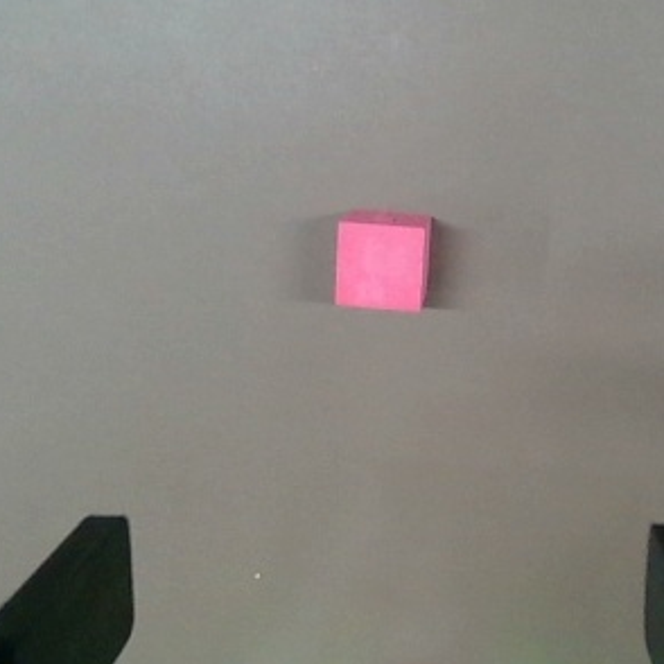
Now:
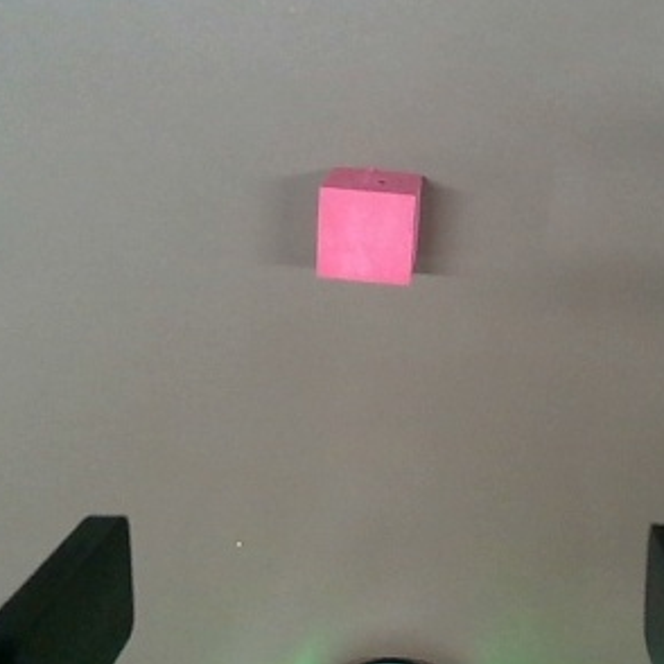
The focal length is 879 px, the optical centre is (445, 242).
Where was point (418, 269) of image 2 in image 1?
[429, 301]
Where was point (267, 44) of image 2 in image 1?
[292, 99]
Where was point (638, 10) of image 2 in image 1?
[622, 64]
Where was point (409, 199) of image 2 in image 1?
[420, 233]
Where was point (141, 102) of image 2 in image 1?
[178, 152]
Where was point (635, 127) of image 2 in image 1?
[624, 169]
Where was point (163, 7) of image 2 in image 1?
[201, 68]
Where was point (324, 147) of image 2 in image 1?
[342, 191]
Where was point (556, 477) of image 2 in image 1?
[561, 505]
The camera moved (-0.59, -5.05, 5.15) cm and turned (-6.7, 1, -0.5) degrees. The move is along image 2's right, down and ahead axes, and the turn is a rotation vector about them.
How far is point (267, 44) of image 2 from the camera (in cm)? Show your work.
In image 1: (292, 99)
Lens distortion: small
With the camera's turn undone = (292, 99) rotated by (6.7, -1, 0.5) degrees = (274, -11)
Disparity in y = -11 - 44 = -55 px
Pixels from centre = -11 - 242 = -253 px
Depth = (focal length · move down - pixels from centre · move ahead) / disparity = (879 · (-5.05) - (-253) · 5.15) / (-55) = (-4438.95 - (-1302.95)) / (-55) = -3136 / (-55) = 57.0 cm
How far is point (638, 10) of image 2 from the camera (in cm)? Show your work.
In image 1: (622, 64)
Lens distortion: small
With the camera's turn undone = (622, 64) rotated by (6.7, -1, 0.5) degrees = (613, -44)
Disparity in y = -44 - 10 = -54 px
Pixels from centre = -44 - 242 = -286 px
Depth = (focal length · move down - pixels from centre · move ahead) / disparity = (879 · (-5.05) - (-286) · 5.15) / (-54) = (-4438.95 - (-1472.9)) / (-54) = -2966.05 / (-54) = 54.9 cm
